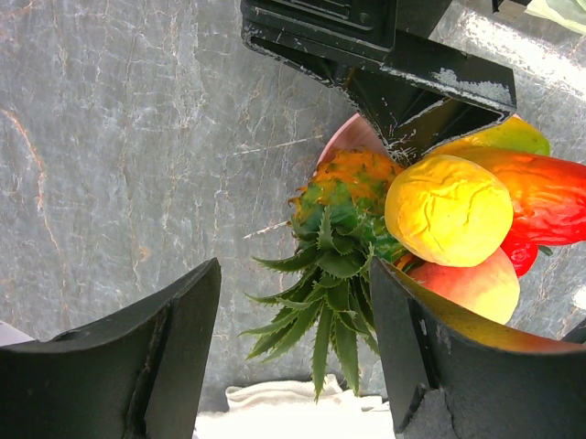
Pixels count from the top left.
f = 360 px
the wrinkled yellow orange near 449,209 from gripper fingertips (centimetres) ... 8.2
end effector lateral offset to the pineapple (centimetres; count right as positive) ... 2.1
